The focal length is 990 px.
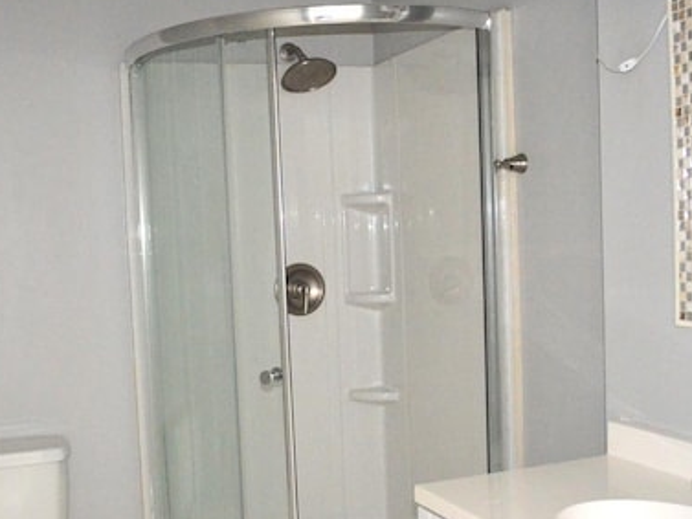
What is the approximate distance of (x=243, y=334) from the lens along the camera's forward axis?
9.02 feet

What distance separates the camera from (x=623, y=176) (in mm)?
2151

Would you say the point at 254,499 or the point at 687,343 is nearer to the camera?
the point at 687,343

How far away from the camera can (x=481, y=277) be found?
2754 mm

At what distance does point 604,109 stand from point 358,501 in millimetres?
1835

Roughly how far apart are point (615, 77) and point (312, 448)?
184 cm

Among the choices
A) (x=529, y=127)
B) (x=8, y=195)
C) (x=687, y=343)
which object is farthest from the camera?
(x=8, y=195)

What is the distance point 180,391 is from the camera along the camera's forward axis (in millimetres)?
2995

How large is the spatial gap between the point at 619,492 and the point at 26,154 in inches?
84.0

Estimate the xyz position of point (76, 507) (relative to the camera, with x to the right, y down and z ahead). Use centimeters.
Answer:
(-89, 82, 321)

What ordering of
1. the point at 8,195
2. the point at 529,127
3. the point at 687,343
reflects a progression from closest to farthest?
the point at 687,343 → the point at 529,127 → the point at 8,195

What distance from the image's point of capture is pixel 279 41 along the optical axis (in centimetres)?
307

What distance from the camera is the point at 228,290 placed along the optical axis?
2.77 m

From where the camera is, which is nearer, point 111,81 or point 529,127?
point 529,127

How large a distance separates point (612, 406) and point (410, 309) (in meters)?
1.14

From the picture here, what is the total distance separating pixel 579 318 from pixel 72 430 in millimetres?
1707

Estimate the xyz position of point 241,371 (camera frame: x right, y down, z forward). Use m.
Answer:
(-0.29, 0.32, 2.77)

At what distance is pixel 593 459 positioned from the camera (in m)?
2.16

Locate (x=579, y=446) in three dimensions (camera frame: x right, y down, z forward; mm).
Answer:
(582, 468, 2465)

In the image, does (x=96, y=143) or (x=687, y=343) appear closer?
(x=687, y=343)

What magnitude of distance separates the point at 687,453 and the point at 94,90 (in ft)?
7.08

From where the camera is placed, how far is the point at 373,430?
350 cm

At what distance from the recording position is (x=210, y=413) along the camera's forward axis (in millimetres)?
2874
